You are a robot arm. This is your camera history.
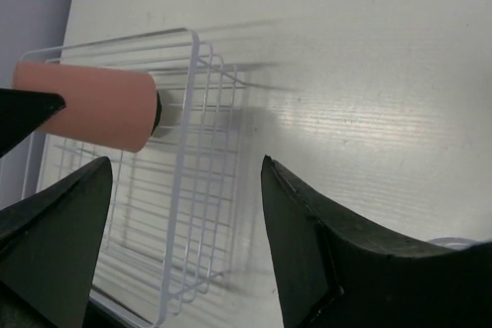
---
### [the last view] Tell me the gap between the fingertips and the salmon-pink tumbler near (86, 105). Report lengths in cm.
23.2 centimeters

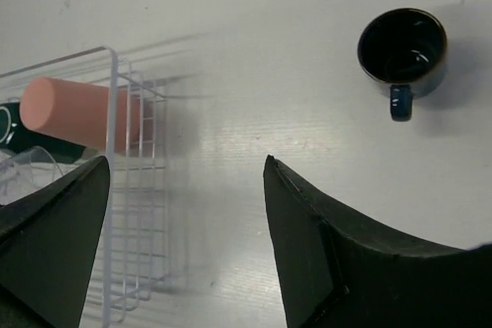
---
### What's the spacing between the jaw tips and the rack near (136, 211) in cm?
39.3 centimeters

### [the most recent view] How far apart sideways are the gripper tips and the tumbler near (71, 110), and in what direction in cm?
left by 13.6 centimeters

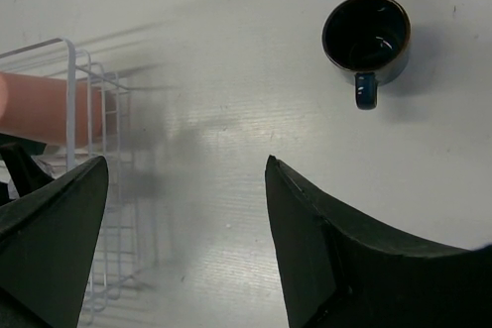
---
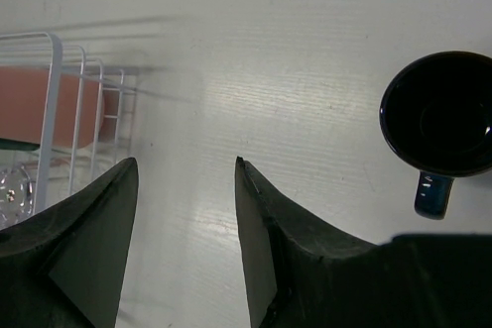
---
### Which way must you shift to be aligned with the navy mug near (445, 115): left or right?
right

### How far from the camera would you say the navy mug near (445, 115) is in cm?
24.4 centimeters

